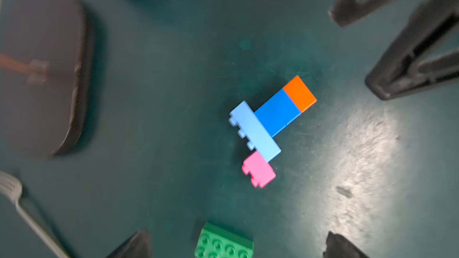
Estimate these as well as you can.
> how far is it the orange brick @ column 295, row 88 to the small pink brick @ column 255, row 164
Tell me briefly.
My estimate is 0.080 m.
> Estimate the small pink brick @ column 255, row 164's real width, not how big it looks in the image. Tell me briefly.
Just about 0.021 m.
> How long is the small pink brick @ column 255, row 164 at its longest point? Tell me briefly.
It comes to about 0.033 m.
